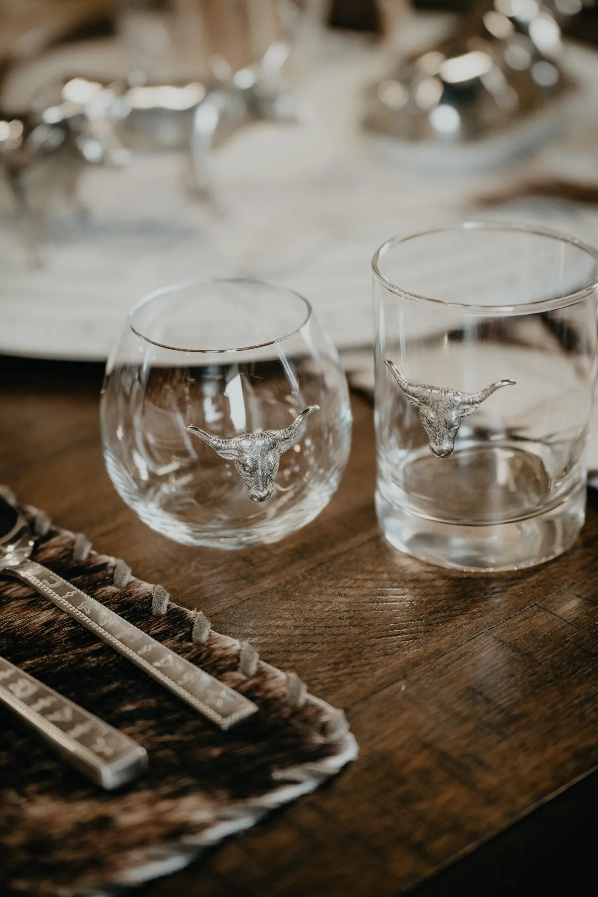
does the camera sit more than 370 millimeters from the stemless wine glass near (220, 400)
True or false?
True.

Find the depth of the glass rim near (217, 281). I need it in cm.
62.4 centimeters.

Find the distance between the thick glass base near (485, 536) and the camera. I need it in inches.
22.7 inches.

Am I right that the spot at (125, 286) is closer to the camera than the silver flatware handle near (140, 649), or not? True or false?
False.

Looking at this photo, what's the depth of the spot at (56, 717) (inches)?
20.0 inches.

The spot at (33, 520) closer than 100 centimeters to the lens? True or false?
True.

